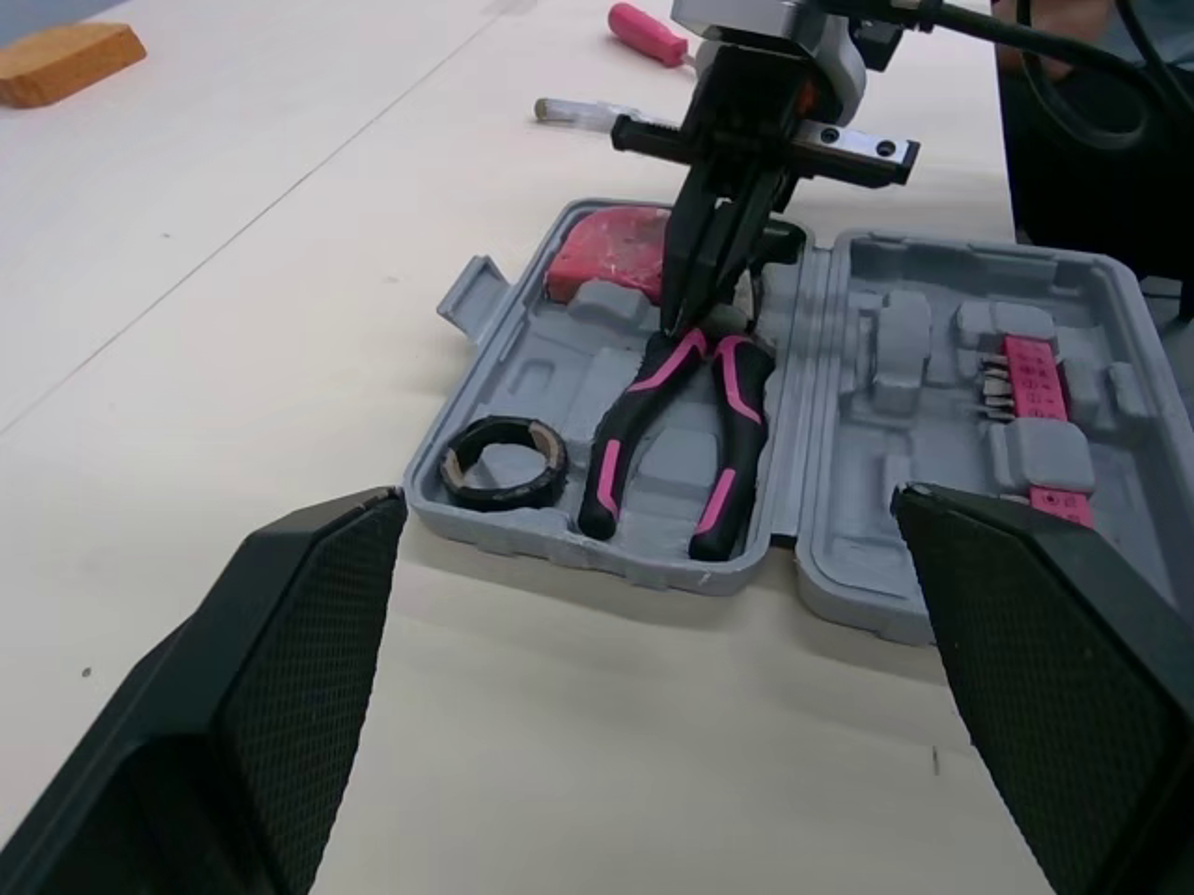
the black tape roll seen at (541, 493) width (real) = 4.3 cm
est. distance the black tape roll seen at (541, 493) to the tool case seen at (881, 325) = 15.1 cm
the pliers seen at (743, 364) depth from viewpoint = 27.4 cm
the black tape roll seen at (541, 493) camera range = 24.1 cm
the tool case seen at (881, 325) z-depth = 28.6 cm
